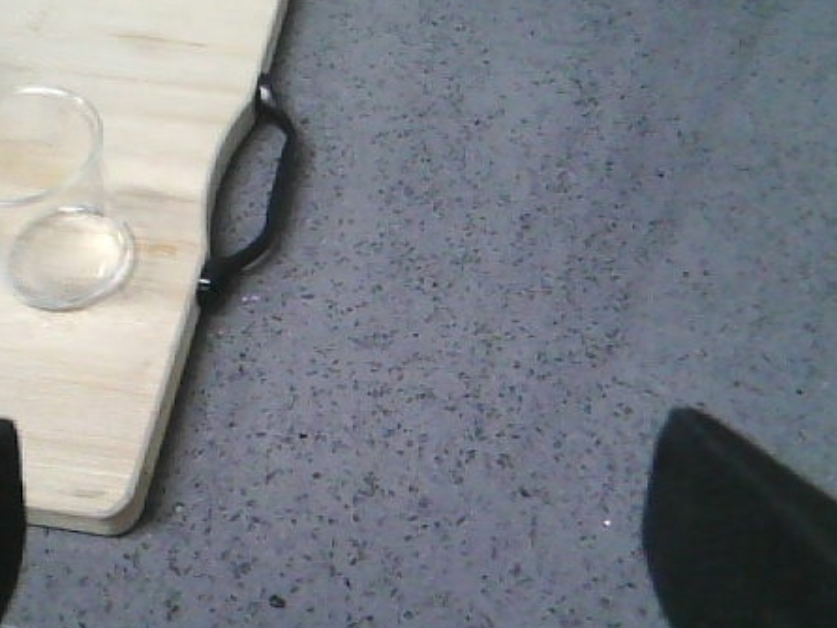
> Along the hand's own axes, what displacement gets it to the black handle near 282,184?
left: 0.9 in, down: 1.4 in, forward: 9.3 in
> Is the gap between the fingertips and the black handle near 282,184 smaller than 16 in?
yep
